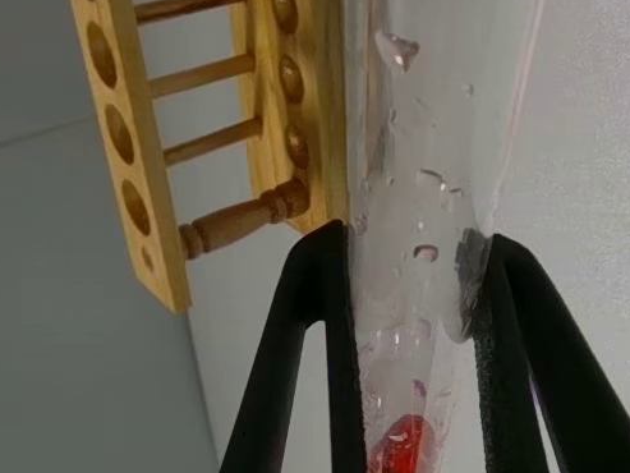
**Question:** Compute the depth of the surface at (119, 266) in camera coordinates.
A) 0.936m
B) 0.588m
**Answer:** B

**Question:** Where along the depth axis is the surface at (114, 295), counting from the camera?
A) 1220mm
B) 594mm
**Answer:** B

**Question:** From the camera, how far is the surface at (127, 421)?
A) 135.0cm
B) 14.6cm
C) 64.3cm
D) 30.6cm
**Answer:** C

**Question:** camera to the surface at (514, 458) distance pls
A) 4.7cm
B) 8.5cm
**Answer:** B

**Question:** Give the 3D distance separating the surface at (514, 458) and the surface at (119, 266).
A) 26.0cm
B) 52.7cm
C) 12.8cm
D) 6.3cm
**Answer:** B

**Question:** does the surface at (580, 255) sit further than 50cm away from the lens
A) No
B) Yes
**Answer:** A

